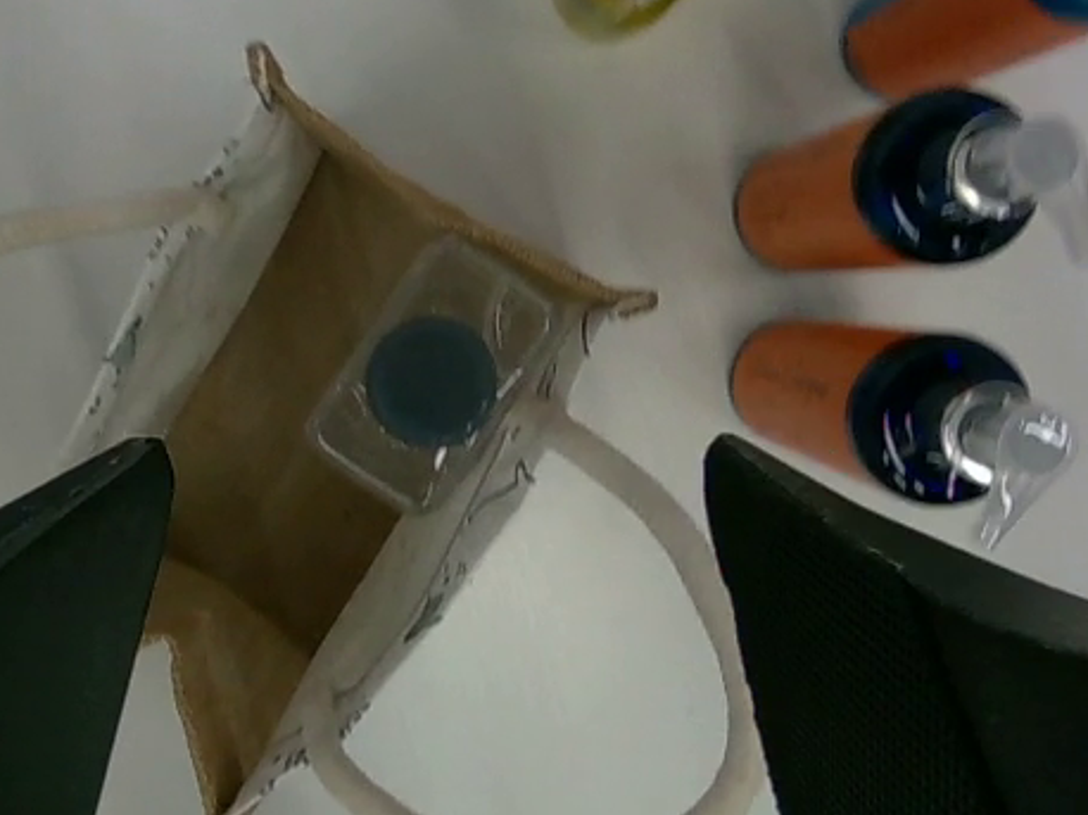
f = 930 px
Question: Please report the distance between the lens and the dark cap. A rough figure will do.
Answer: 10 inches

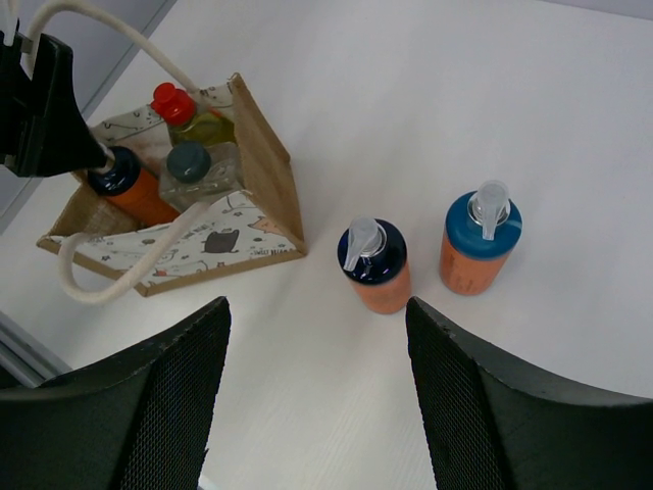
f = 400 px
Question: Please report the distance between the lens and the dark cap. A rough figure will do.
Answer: 13 inches

